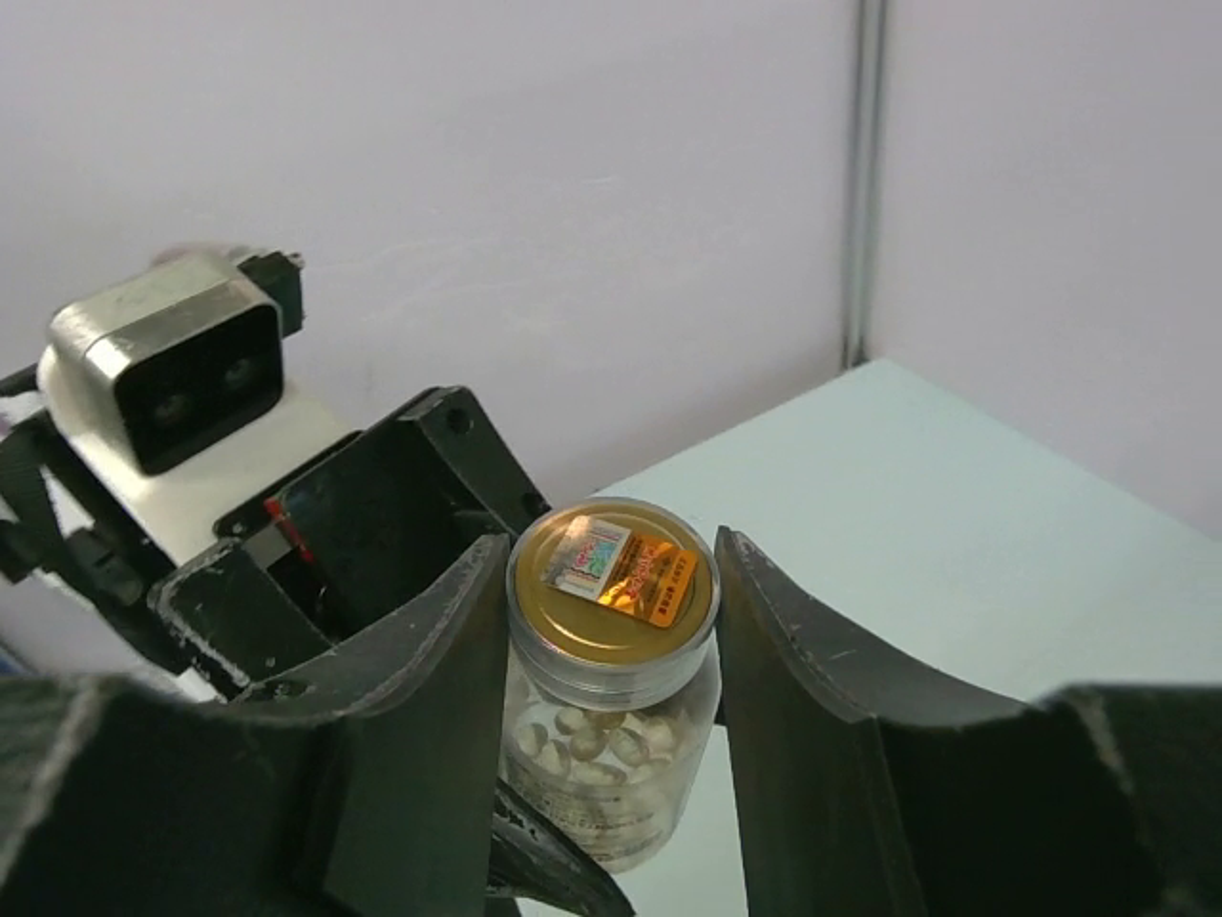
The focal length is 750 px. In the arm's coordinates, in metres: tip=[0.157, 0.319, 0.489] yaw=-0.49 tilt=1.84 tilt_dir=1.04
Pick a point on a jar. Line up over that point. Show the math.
Jar: at (613, 688)
Where the gripper would land: (613, 547)
Offset right in the picture ≈ 0.000 m
Offset up in the picture ≈ -0.030 m
Picture right, in the arm's axes = (cos(yaw), sin(yaw)) = (cos(-0.49), sin(-0.49)) = (0.882, -0.471)
Picture up, in the arm's axes = (-sin(yaw), cos(yaw)) = (0.471, 0.882)
Move = offset right × picture right + offset up × picture up = 0.000 × (0.882, -0.471) + (-0.030) × (0.471, 0.882) = (-0.014, -0.026) m
New position = tip + move = (0.157, 0.319) + (-0.014, -0.026) = (0.143, 0.293) m
Distance to move = √((-0.014)² + (-0.026)²) = 0.030 m
Lined up before the move (within 0.02 m)? 0.030 ≥ 0.02, so no
